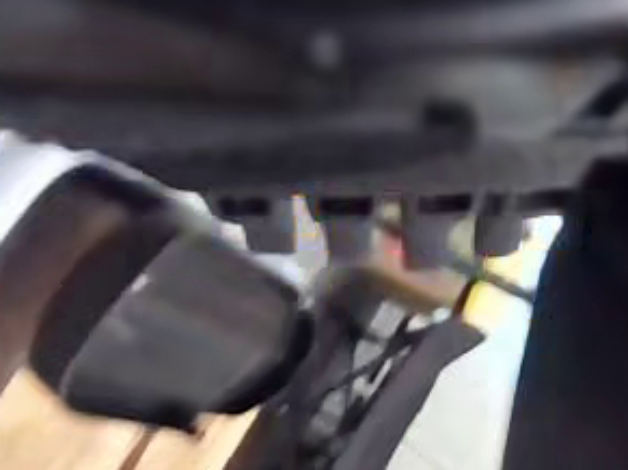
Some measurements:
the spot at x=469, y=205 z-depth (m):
0.086
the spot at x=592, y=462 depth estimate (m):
0.048
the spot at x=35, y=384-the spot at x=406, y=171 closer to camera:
spot at x=406, y=171
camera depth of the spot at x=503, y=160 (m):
0.062
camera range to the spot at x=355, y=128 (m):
0.055
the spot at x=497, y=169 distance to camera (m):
0.064
